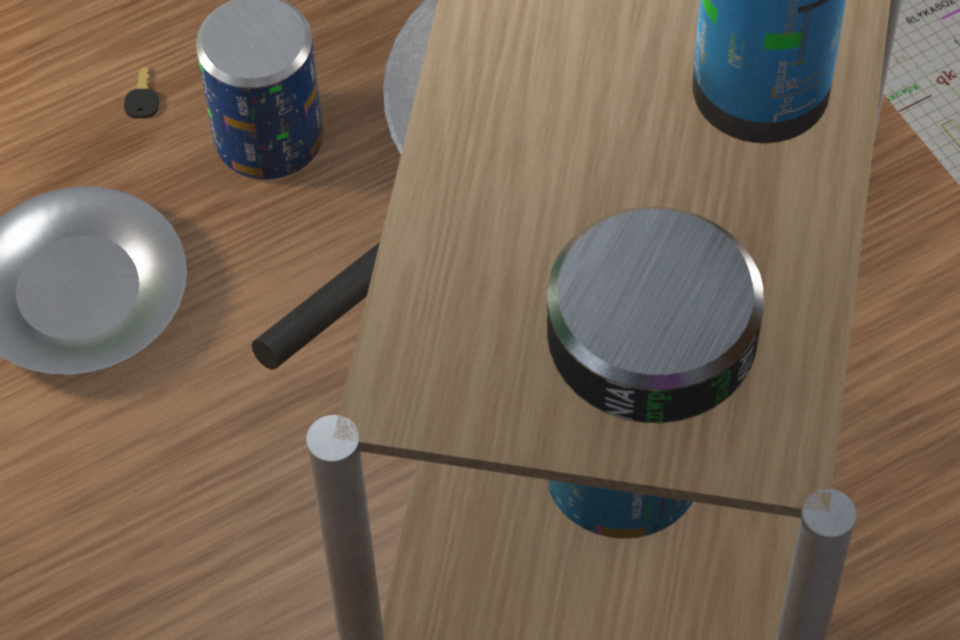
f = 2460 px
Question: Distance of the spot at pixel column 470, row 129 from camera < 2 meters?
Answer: yes

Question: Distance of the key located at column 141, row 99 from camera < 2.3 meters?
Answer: yes

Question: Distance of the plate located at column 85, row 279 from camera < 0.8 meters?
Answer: no

